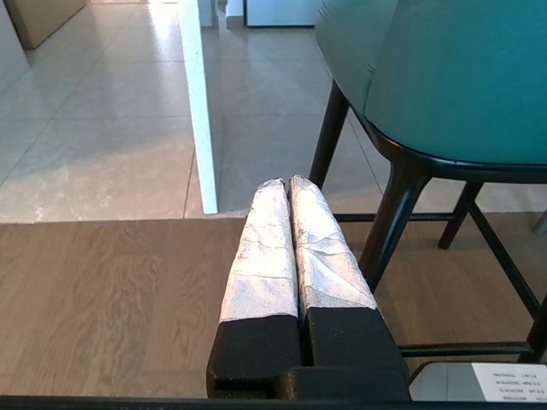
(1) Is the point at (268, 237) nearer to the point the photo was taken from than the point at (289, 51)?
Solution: yes
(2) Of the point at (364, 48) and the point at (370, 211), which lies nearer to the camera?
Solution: the point at (364, 48)
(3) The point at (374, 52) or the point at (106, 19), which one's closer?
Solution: the point at (374, 52)
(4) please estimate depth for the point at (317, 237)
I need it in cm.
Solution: approximately 10 cm
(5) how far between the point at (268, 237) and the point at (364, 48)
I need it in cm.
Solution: approximately 39 cm
